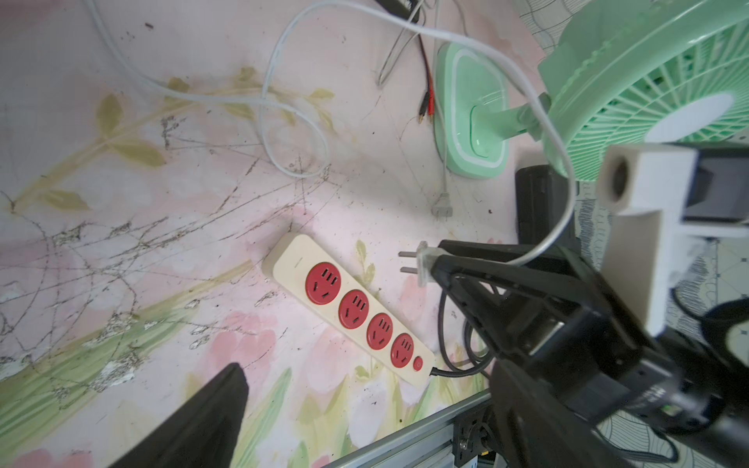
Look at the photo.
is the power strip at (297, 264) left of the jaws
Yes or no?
Yes
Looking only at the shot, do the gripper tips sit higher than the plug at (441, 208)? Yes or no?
No
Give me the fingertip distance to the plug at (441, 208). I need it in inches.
12.4
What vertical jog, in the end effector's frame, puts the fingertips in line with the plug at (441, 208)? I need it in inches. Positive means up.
-2.4
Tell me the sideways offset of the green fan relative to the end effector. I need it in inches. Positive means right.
8.6
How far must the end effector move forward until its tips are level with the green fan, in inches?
6.9
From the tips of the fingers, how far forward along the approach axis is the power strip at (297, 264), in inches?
5.2
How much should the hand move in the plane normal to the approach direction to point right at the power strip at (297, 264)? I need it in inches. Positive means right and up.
[-2.5, -1.7]
